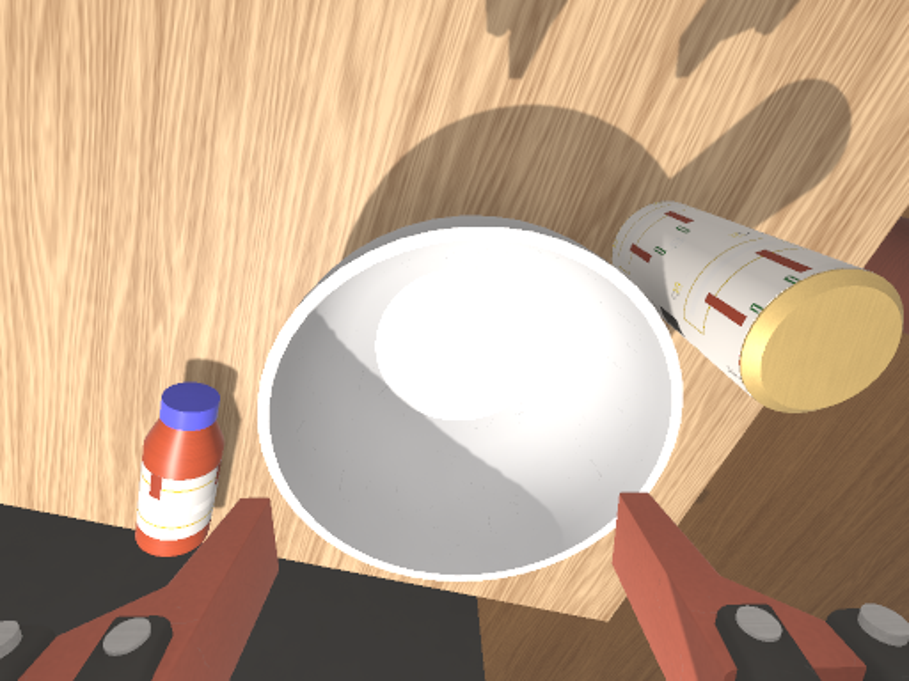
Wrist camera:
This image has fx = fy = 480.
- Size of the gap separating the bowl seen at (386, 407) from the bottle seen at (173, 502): 2.4 inches
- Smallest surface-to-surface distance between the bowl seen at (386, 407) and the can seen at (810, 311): 0.3 inches
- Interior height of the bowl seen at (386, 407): 3.4 inches
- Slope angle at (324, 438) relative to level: 72°
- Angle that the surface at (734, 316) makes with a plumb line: 0°
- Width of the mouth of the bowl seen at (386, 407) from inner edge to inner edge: 7.0 inches
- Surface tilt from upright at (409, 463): 34°
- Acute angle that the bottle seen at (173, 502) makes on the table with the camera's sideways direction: 71°
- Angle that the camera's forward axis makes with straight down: 26°
